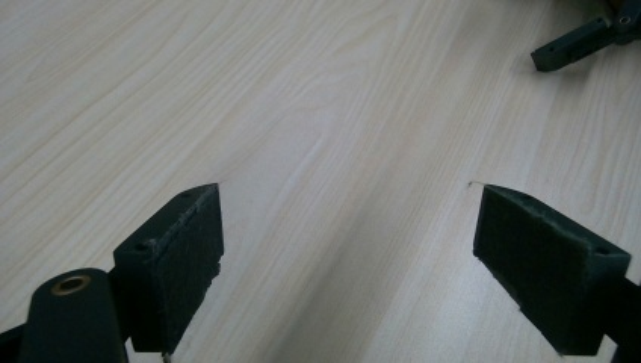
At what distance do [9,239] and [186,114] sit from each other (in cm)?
11.6

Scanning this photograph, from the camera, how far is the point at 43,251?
0.565 feet

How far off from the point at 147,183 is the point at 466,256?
18.5 cm

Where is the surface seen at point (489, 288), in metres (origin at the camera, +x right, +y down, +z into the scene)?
(0.089, 0.056, 0.171)

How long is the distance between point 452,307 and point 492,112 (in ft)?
0.434

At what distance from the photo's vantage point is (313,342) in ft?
0.519

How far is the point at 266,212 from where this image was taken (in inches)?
7.29

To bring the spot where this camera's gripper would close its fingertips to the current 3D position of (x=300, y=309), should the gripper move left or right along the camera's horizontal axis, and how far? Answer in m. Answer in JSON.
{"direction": "left", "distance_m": 0.020}

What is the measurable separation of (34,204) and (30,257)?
31 millimetres

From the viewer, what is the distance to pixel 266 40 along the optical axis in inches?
9.56

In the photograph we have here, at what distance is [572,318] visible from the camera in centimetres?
6.6

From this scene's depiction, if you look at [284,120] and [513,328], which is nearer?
[513,328]

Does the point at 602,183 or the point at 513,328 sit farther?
the point at 602,183

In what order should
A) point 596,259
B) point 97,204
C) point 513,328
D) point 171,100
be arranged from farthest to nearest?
point 171,100, point 97,204, point 513,328, point 596,259

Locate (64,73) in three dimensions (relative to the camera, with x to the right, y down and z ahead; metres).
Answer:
(-0.177, -0.075, 0.224)

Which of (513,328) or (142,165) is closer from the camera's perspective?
(513,328)

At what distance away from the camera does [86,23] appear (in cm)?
24.5

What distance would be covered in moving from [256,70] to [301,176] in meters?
0.089

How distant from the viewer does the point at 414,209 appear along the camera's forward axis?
0.620 ft

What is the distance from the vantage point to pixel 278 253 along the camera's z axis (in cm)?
17.6

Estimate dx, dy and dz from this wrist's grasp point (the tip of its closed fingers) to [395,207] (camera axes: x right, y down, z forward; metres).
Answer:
(0.033, 0.008, 0.076)

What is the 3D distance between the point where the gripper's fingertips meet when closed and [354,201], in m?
0.077

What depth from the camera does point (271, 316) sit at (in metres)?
0.163

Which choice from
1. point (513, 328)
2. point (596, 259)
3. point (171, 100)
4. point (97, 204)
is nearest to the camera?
point (596, 259)

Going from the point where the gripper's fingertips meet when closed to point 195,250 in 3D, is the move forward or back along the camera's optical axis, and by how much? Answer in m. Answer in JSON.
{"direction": "back", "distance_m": 0.033}

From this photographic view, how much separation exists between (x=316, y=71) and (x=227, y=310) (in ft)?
0.535

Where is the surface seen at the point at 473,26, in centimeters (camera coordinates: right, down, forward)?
(12.1, -12.2, 25.7)
